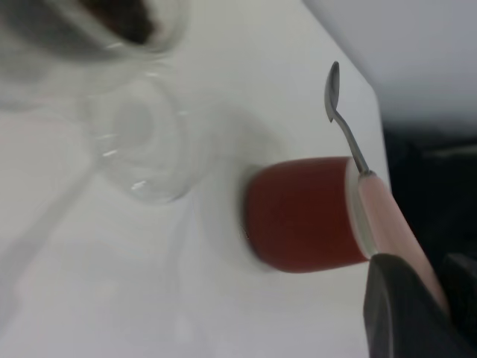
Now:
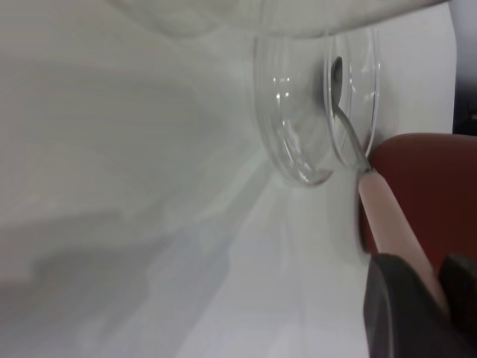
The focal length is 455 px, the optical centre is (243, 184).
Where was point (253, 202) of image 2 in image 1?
[119, 210]
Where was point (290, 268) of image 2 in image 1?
[168, 262]
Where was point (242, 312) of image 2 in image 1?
[117, 288]
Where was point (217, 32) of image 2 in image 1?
[68, 99]
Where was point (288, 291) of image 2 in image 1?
[169, 281]
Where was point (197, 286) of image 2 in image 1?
[67, 264]
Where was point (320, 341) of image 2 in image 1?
[216, 327]
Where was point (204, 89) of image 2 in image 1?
[60, 134]
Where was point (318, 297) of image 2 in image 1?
[208, 291]
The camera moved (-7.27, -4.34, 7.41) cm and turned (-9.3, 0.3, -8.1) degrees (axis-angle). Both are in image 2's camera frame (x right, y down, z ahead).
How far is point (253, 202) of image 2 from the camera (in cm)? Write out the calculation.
In image 1: (119, 210)
Lens distortion: small
With the camera's turn undone = (119, 210) rotated by (9.3, -0.3, 8.1) degrees = (118, 118)
Parallax in x = 118 - 253 = -135 px
Pixels from centre = 118 - 243 = -125 px
Depth = (focal length * move right - pixels from centre * move ahead) / parallax = (455 * (-7.27) - (-125) * 7.41) / (-135) = (-3307.85 - (-926.25)) / (-135) = -2381.6 / (-135) = 17.6 cm
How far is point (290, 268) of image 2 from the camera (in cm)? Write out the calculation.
In image 1: (168, 262)
Lens distortion: small
With the camera's turn undone = (168, 262) rotated by (9.3, -0.3, 8.1) degrees = (162, 176)
Parallax in x = 162 - 290 = -128 px
Pixels from centre = 162 - 243 = -81 px
Depth = (focal length * move right - pixels from centre * move ahead) / parallax = (455 * (-7.27) - (-81) * 7.41) / (-128) = (-3307.85 - (-600.21)) / (-128) = -2707.64 / (-128) = 21.2 cm
